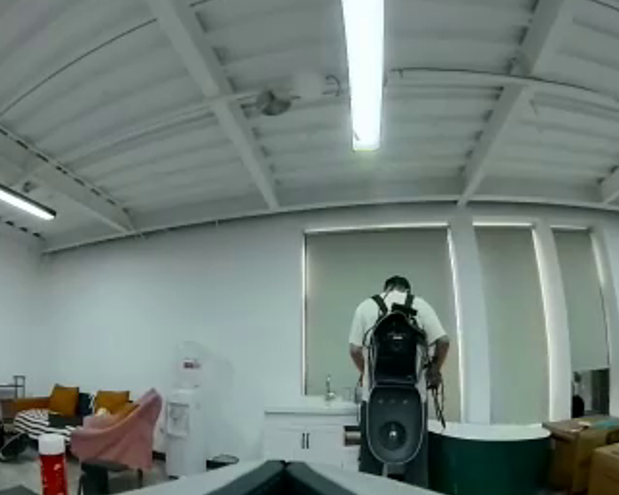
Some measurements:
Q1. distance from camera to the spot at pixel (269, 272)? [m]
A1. Roughly 3.18 m from the viewpoint.

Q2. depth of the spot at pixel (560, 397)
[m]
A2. Depth: 2.30 m.

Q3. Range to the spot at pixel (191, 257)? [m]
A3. Approximately 3.35 m.

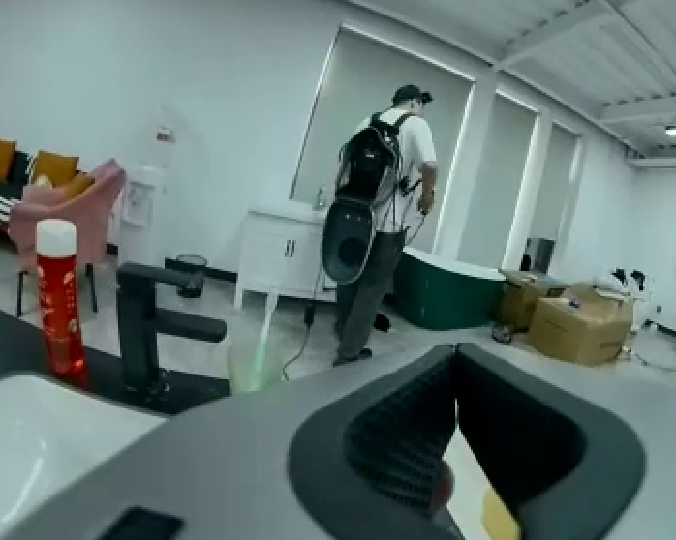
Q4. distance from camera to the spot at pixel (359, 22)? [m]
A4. Roughly 2.33 m from the viewpoint.

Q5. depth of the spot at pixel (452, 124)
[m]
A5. Depth: 2.79 m.

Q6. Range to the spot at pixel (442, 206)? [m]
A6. Approximately 3.06 m.

